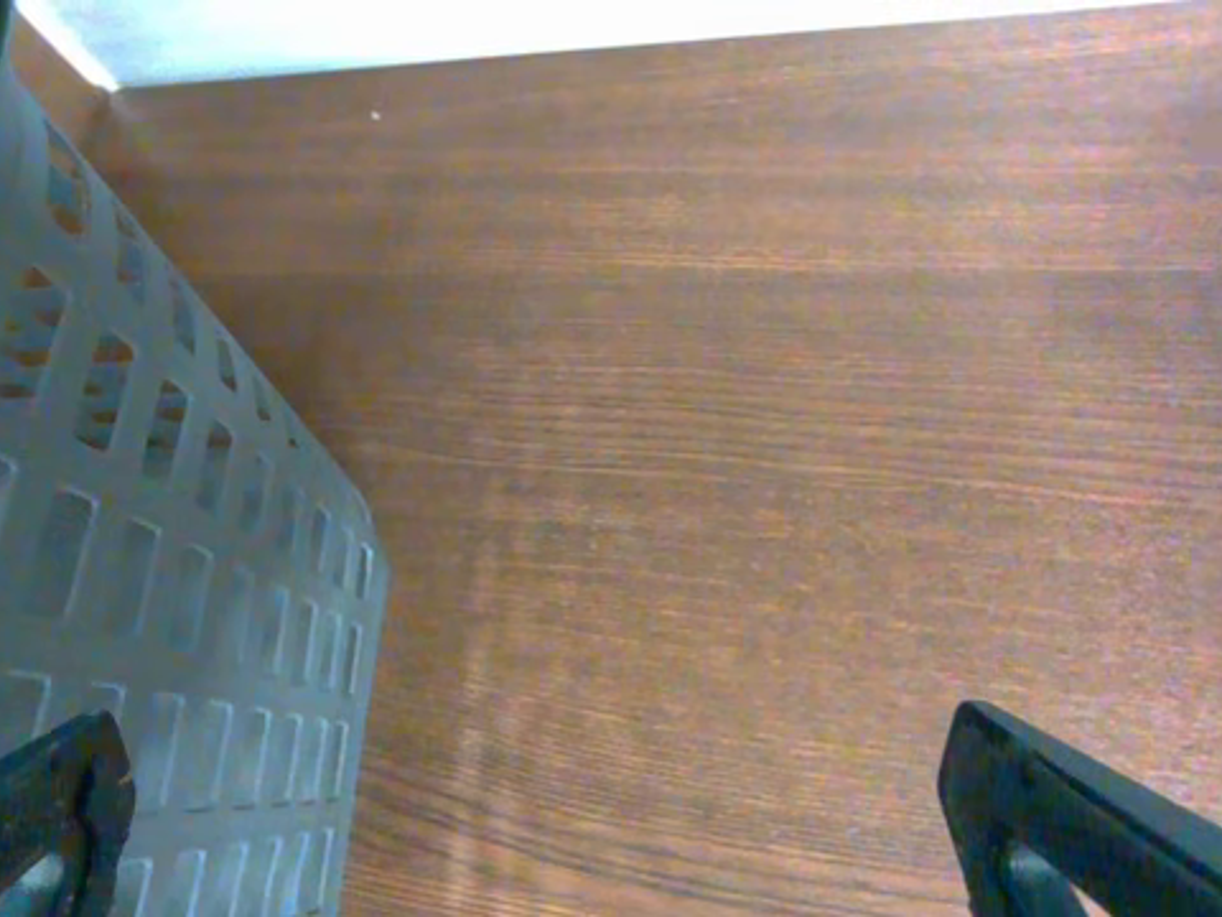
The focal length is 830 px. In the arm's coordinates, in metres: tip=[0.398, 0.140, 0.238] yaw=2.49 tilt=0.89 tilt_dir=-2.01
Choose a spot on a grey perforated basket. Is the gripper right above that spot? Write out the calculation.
Grey perforated basket: at (85, 546)
Where the gripper would land: (706, 796)
Offset right in the image ≈ -0.105 m
Offset up in the image ≈ 0.043 m
Image right, in the arm's axes = (cos(yaw), sin(yaw)) = (cos(2.49), sin(2.49)) = (-0.795, 0.606)
Image up, in the arm's axes = (-sin(yaw), cos(yaw)) = (-0.606, -0.795)
Move = offset right × image right + offset up × image up = -0.105 × (-0.795, 0.606) + 0.043 × (-0.606, -0.795) = (0.057, -0.098) m
New position = tip + move = (0.398, 0.140) + (0.057, -0.098) = (0.455, 0.042) m
Length of the move = √(0.057² + (-0.098)²) = 0.113 m
Lined up (within 0.02 m)? 0.113 ≥ 0.02, so no
